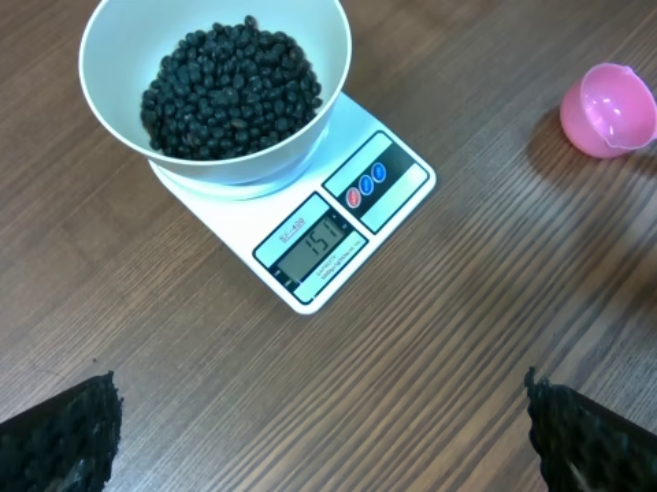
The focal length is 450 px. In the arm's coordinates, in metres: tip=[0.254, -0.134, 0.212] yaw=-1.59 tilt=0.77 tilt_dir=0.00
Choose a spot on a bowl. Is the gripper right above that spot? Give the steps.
Bowl: at (134, 32)
Spot straight below the gripper: (337, 395)
Gap right in the picture ≈ -0.143 m
Gap up in the picture ≈ 0.236 m
Picture right, in the arm's axes = (cos(yaw), sin(yaw)) = (cos(-1.59), sin(-1.59)) = (-0.019, -1.000)
Picture up, in the arm's axes = (-sin(yaw), cos(yaw)) = (1.000, -0.019)
Move = gap right × picture right + gap up × picture up = -0.143 × (-0.019, -1.000) + 0.236 × (1.000, -0.019) = (0.239, 0.139) m
Goal = tip + move = (0.254, -0.134) + (0.239, 0.139) = (0.493, 0.005) m
Distance to move = √(0.239² + 0.139²) = 0.276 m
Lined up (within 0.02 m)? 0.276 ≥ 0.02, so no
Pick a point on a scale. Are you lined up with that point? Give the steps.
Scale: at (304, 220)
Spot straight below the gripper: (337, 395)
Gap right in the picture ≈ -0.025 m
Gap up in the picture ≈ 0.122 m
Picture right, in the arm's axes = (cos(yaw), sin(yaw)) = (cos(-1.59), sin(-1.59)) = (-0.019, -1.000)
Picture up, in the arm's axes = (-sin(yaw), cos(yaw)) = (1.000, -0.019)
Move = gap right × picture right + gap up × picture up = -0.025 × (-0.019, -1.000) + 0.122 × (1.000, -0.019) = (0.122, 0.023) m
Goal = tip + move = (0.254, -0.134) + (0.122, 0.023) = (0.376, -0.111) m
Distance to move = √(0.122² + 0.023²) = 0.124 m
Lined up (within 0.02 m)? 0.124 ≥ 0.02, so no
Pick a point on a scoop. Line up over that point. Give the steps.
Scoop: at (609, 114)
Spot straight below the gripper: (337, 395)
Gap right in the picture ≈ 0.218 m
Gap up in the picture ≈ 0.218 m
Picture right, in the arm's axes = (cos(yaw), sin(yaw)) = (cos(-1.59), sin(-1.59)) = (-0.019, -1.000)
Picture up, in the arm's axes = (-sin(yaw), cos(yaw)) = (1.000, -0.019)
Move = gap right × picture right + gap up × picture up = 0.218 × (-0.019, -1.000) + 0.218 × (1.000, -0.019) = (0.214, -0.222) m
Goal = tip + move = (0.254, -0.134) + (0.214, -0.222) = (0.468, -0.356) m
Distance to move = √(0.214² + (-0.222)²) = 0.308 m
Lined up before the move (within 0.02 m)? 0.308 ≥ 0.02, so no
